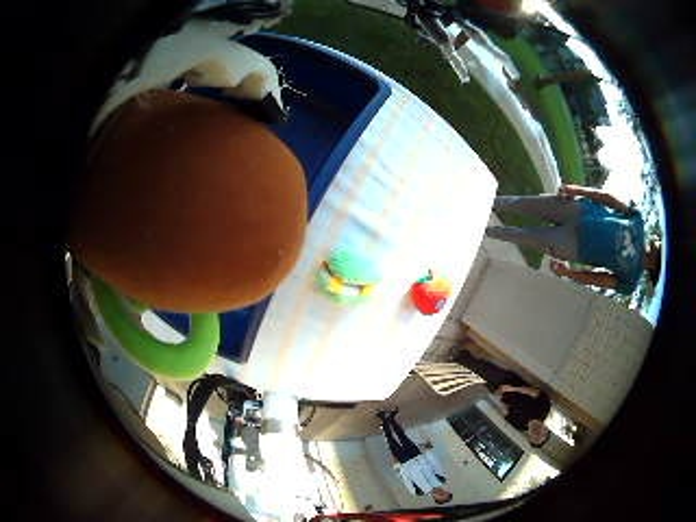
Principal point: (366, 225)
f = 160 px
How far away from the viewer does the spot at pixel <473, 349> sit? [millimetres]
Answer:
1529
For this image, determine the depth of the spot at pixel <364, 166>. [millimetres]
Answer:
250
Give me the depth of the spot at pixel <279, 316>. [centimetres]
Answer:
24.2
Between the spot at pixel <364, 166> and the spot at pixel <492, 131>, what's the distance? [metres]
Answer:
2.079
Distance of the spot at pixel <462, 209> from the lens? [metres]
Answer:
0.330
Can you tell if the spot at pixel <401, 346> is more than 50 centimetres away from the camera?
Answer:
No.
